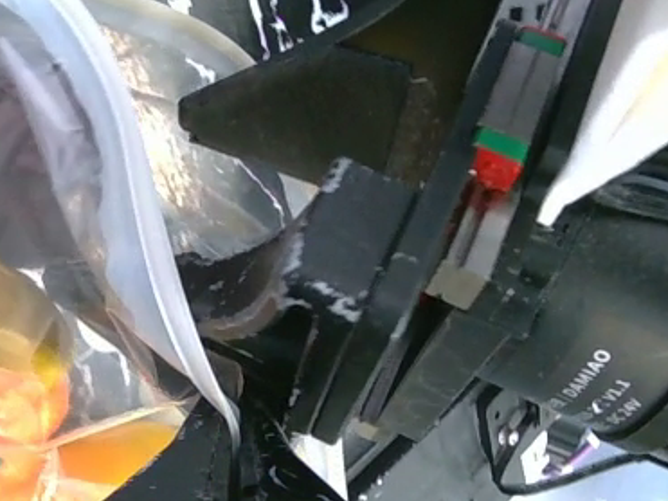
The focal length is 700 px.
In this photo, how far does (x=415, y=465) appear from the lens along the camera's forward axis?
1.417ft

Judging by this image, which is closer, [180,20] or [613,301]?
[613,301]

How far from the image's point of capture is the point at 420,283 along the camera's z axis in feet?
0.327

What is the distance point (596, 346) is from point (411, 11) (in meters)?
0.086

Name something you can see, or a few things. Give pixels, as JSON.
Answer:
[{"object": "zip-top bag", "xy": [96, 184]}]

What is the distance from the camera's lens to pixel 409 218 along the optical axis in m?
0.101

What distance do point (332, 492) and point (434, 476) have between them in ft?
1.239

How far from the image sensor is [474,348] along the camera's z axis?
4.83 inches

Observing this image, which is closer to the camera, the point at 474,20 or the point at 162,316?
the point at 162,316

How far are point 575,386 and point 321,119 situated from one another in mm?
98

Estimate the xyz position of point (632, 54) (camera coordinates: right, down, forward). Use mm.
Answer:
(36, -23, 92)

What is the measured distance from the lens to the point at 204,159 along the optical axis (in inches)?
11.41

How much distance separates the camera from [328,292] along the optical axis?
99 millimetres

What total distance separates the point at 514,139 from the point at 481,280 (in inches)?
0.80

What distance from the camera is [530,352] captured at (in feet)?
0.438

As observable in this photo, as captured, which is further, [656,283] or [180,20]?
[180,20]

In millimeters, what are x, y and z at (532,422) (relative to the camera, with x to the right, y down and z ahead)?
(136, 119, 493)

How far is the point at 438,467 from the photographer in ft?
1.470
